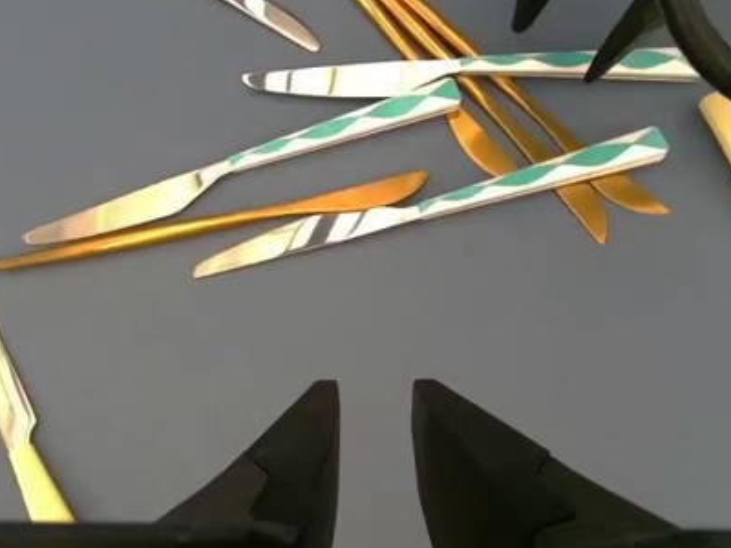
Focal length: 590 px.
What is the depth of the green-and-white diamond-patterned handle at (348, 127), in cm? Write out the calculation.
True size ≈ 12.0 cm
Edge pixels: (228, 168), (459, 91)
Size in the image = √((459 − 228)² + (168 − 91)²) = 243 px
Depth = focal length × true size ÷ size in the image = 590 × 12.0 ÷ 243 = 29.1 cm
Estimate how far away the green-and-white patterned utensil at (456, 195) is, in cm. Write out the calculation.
True size ≈ 22.3 cm
Edge pixels: (204, 261), (666, 141)
Size in the image = √((666 − 204)² + (261 − 141)²) = 477 px
Depth = focal length × true size ÷ size in the image = 590 × 22.3 ÷ 477 = 27.6 cm
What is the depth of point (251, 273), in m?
0.28
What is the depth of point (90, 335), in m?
0.28
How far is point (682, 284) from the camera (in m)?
0.26
